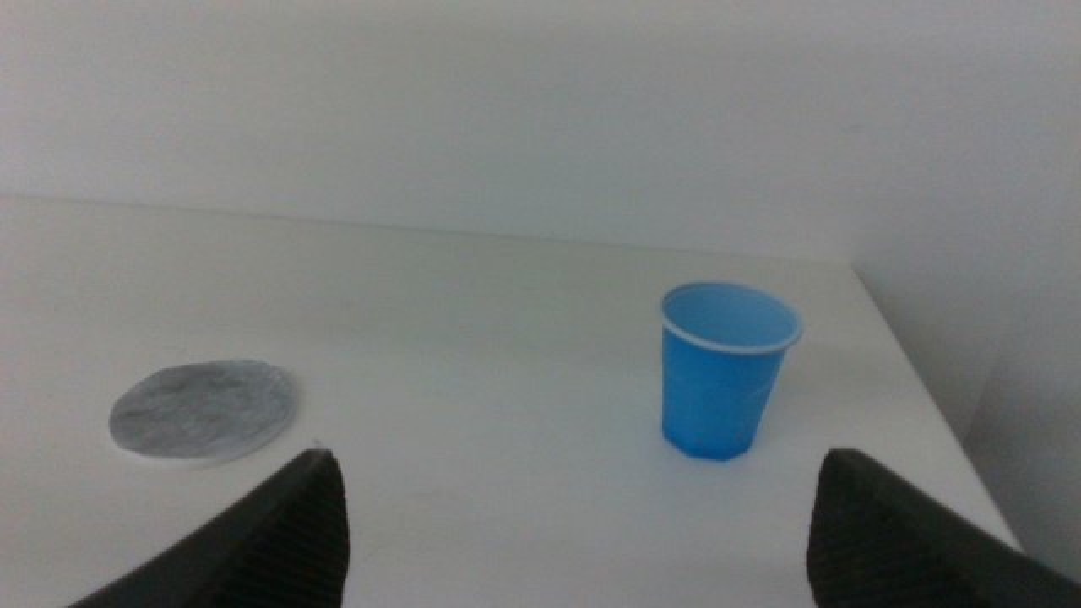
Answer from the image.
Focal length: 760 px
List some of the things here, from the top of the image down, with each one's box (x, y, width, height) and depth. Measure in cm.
blue plastic cup: [660, 282, 142, 177], 40.5 cm
gray round disc: [110, 360, 184, 104], 40.8 cm

